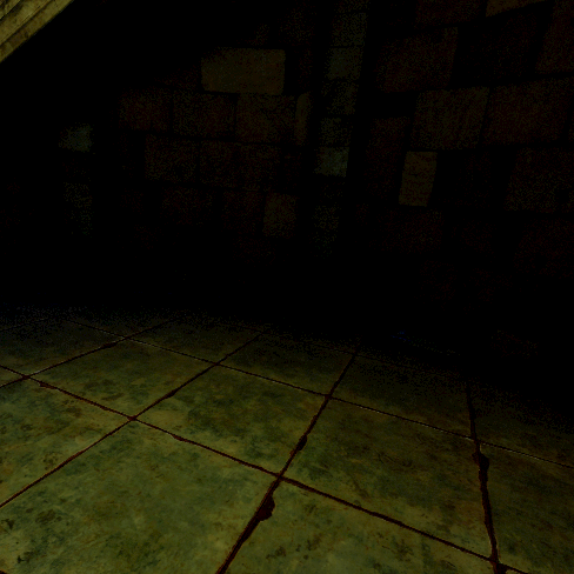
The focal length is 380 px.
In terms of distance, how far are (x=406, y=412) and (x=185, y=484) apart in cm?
189

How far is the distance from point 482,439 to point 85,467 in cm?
274

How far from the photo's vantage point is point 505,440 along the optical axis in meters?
2.88

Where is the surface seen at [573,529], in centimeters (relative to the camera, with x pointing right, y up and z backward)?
(154, -132, -209)

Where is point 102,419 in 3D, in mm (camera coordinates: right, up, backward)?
(-1287, -925, -2481)

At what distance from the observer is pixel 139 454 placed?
219 centimetres

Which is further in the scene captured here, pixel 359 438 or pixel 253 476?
pixel 359 438

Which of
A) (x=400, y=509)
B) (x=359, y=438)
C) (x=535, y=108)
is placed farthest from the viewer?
(x=535, y=108)

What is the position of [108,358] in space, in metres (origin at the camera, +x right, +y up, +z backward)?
(-1.69, -0.68, -3.41)

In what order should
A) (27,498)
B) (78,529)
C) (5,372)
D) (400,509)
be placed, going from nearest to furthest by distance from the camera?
(78,529) < (27,498) < (400,509) < (5,372)

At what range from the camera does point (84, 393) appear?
9.08ft

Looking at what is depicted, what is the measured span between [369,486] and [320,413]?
784 mm

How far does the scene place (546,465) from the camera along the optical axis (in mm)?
2641

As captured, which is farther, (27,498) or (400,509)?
(400,509)

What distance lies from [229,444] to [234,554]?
2.64 ft

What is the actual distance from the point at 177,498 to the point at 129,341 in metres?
2.28

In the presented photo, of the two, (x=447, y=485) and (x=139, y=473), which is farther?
(x=447, y=485)

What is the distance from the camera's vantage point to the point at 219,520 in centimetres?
181

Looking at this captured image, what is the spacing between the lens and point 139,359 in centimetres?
346

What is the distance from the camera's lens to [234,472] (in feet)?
7.07

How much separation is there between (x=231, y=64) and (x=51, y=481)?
17.1 feet

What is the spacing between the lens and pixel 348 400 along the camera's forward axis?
318 centimetres

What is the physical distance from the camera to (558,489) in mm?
2401
